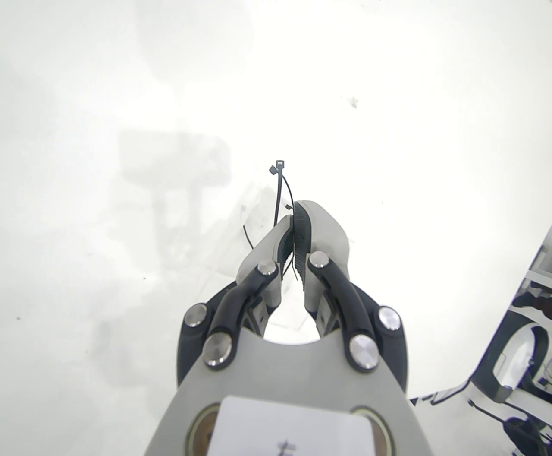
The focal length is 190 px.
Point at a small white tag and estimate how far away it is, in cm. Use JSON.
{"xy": [250, 426], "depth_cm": 4.3}
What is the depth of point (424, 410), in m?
1.809
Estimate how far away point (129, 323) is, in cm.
16.3
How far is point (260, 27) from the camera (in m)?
0.137
